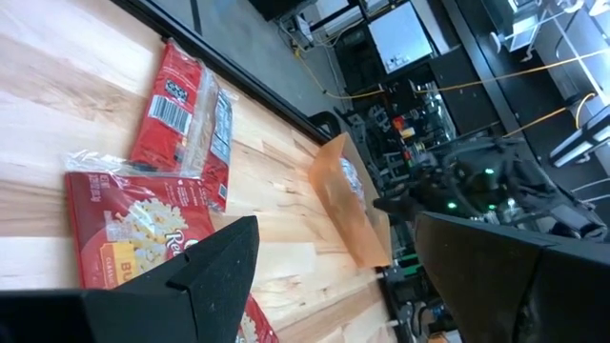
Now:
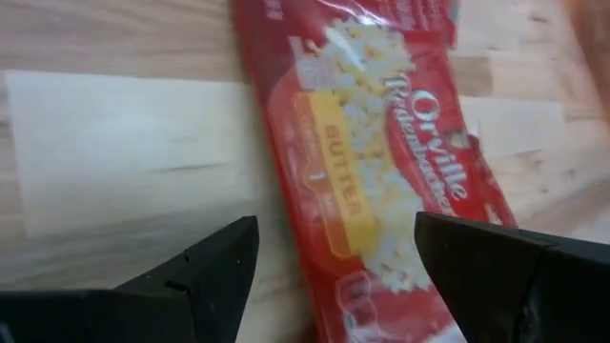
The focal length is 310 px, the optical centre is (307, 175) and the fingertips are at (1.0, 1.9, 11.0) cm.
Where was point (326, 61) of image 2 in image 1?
[127, 224]
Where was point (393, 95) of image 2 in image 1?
[171, 243]
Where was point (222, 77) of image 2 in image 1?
[51, 234]
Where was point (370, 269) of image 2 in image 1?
out of view
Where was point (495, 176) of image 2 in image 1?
[257, 294]
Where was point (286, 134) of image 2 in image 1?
[92, 269]
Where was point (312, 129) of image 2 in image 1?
[112, 265]
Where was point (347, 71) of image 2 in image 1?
[141, 230]
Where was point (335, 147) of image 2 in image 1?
[126, 275]
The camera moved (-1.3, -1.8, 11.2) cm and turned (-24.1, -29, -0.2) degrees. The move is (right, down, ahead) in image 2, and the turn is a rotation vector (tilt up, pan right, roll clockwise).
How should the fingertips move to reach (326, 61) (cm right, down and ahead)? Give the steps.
Same point in image 1: (127, 224)
Lens distortion: small, but the parallax is too slight for a reliable depth
Depth ≈ 12.2 cm
Right of the camera = (x − centre x) × depth ÷ focal length = (326 − 307) × 12.2 ÷ 310 = 0.7 cm
Down from the camera = (y − centre y) × depth ÷ focal length = (61 − 175) × 12.2 ÷ 310 = -4.5 cm
Offset = (right, down, depth) − fingertips = (0.7, -4.5, 12.2) − (1.0, 1.9, 11.0) = (-0.3, -6.4, 1.2) cm
Between the fingers? no
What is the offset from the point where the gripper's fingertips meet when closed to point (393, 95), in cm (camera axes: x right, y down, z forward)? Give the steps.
Same point in image 1: (171, 243)
Lens distortion: small
With the camera's turn undone = (171, 243) rotated by (24.1, 29, 0.2) degrees = (338, 107)
Parallax in x = 338 − 393 = -55 px
Pixels from centre = 338 − 307 = 31 px
Depth = (focal length × move right − pixels from centre × move ahead) ÷ parallax = (310 × (-1.3) − 31 × 11.2) ÷ (-55) = (-403 − 347.2) ÷ (-55) = -750.2 ÷ (-55) = 13.6 cm
Right of the camera = (x − centre x) × depth ÷ focal length = (393 − 307) × 13.6 ÷ 310 = 3.8 cm
Down from the camera = (y − centre y) × depth ÷ focal length = (95 − 175) × 13.6 ÷ 310 = -3.5 cm
Offset = (right, down, depth) − fingertips = (3.8, -3.5, 13.6) − (1.0, 1.9, 11.0) = (2.8, -5.4, 2.6) cm
Between the fingers? no
